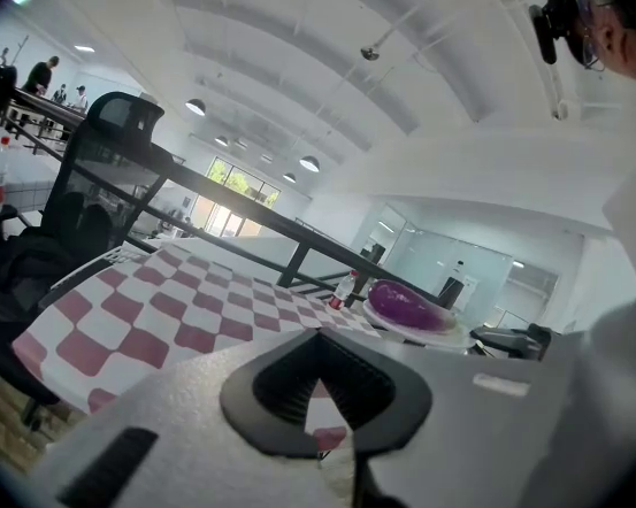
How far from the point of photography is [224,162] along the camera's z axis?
5.88 metres

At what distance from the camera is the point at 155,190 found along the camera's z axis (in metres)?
0.47

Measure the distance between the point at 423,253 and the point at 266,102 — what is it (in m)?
6.08

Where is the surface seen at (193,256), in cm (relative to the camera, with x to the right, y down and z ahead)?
(-50.5, 1.5, 61.8)

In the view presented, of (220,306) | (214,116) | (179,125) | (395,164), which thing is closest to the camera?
(220,306)

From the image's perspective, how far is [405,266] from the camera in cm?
469.7

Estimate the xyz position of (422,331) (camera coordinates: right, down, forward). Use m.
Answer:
(0.133, 0.099, 0.194)

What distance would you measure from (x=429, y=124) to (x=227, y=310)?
13.979 feet

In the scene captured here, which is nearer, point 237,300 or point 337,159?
point 237,300

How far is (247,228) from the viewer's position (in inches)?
234.17

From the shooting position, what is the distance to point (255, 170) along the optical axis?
6.33 m

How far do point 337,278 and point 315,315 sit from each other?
88.31 inches

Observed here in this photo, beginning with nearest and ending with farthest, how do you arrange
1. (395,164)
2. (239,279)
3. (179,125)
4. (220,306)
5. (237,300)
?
(220,306), (237,300), (239,279), (395,164), (179,125)

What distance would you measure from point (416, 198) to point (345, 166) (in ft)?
11.16

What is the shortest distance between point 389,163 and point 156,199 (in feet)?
25.00

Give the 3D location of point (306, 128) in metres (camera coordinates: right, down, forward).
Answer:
(-0.321, -3.724, 4.442)

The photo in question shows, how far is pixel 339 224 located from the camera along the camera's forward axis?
4.81 meters

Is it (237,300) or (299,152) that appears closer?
(237,300)

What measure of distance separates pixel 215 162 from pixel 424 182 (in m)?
7.08

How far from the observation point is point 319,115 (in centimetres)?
379.4

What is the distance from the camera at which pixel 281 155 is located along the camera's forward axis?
243.56 inches

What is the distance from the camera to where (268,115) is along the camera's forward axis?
14.224 ft

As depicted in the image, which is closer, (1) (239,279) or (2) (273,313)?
(2) (273,313)
